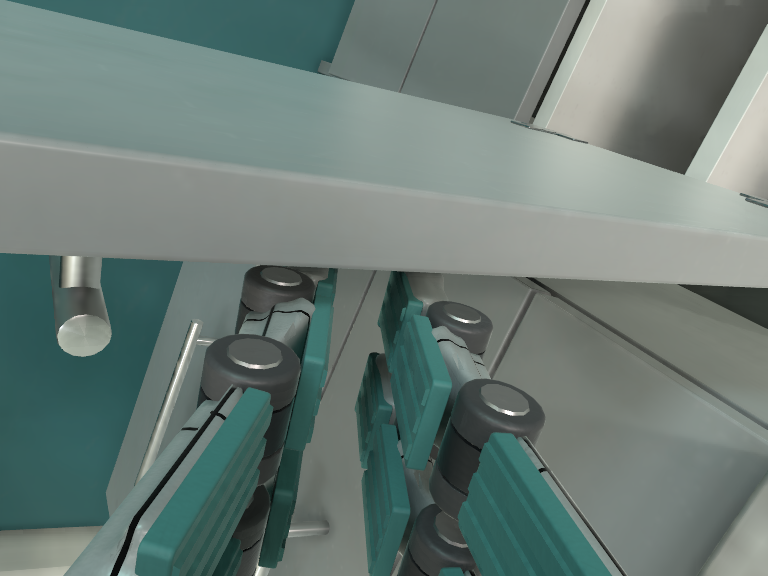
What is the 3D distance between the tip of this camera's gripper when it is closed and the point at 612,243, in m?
0.07

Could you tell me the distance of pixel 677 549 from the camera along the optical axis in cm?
22.7

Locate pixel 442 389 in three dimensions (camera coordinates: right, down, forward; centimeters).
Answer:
(1.0, 1.7, 10.2)

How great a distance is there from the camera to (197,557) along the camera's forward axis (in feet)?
0.22

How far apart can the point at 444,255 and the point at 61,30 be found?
0.20 m

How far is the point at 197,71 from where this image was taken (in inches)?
8.78

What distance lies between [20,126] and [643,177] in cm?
26.5

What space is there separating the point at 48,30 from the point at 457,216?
7.64 inches

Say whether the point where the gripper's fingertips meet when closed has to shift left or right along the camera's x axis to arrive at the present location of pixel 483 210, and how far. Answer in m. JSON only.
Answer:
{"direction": "right", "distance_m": 0.030}

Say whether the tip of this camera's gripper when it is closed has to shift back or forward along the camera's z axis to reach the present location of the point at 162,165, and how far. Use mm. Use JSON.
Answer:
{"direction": "back", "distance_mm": 55}

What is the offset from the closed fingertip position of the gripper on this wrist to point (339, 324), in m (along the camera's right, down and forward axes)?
(-0.024, 0.008, 0.300)

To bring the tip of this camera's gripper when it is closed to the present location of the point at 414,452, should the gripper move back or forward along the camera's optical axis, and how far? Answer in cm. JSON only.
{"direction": "back", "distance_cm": 4.1}

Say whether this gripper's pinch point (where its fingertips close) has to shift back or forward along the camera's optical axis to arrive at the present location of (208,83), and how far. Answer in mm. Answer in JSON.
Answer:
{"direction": "forward", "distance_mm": 48}

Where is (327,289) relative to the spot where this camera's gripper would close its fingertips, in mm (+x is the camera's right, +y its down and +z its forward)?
(-3, -19, -17)

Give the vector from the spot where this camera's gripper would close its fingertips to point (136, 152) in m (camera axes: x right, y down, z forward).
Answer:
(-0.029, -0.040, -0.057)

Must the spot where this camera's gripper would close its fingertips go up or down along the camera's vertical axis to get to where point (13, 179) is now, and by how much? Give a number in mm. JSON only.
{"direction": "up", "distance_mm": 35}

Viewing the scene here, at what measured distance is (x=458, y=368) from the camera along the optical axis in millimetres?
111

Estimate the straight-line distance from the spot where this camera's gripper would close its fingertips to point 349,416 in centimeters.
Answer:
27.8

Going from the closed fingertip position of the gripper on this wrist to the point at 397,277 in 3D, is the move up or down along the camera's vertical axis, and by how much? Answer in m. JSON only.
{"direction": "up", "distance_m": 0.022}

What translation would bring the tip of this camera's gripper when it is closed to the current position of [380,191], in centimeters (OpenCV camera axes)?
(0.8, -3.8, -3.5)
